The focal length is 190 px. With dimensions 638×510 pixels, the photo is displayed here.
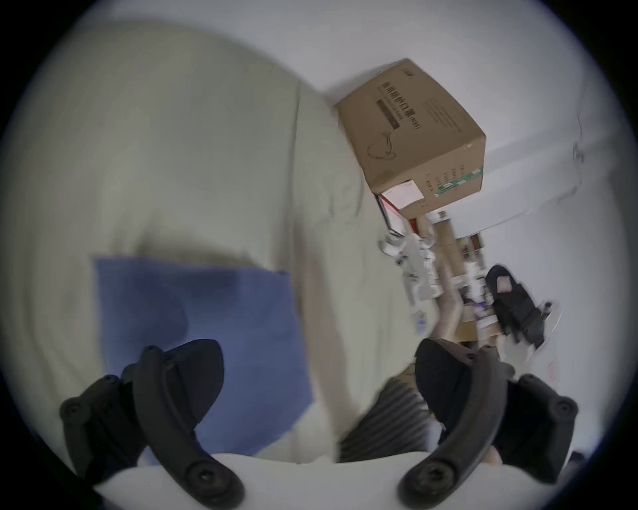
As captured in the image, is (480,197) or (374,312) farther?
(480,197)

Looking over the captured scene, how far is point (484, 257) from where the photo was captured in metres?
2.112

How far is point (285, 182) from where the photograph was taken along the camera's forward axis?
30.8 cm

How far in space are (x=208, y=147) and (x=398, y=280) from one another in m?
0.604

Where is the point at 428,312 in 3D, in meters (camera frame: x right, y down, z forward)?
(0.489, 0.255, 0.735)

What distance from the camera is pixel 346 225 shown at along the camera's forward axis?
0.421 meters

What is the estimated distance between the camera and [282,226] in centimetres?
27.3

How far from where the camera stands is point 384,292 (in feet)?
1.544

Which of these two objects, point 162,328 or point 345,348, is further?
point 345,348

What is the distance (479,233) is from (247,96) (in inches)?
127.23

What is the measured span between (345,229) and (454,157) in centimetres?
53.2

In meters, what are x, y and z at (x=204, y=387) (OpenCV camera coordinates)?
(-0.051, 0.059, 0.061)

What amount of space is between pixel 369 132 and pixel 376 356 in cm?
82.5

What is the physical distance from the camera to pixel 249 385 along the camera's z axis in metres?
0.160

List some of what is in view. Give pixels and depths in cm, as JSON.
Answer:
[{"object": "blue short-sleeved shirt", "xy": [220, 328], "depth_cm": 15.5}]

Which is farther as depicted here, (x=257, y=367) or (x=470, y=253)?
(x=470, y=253)

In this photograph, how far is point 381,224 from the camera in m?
0.629

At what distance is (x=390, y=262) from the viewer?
569 mm
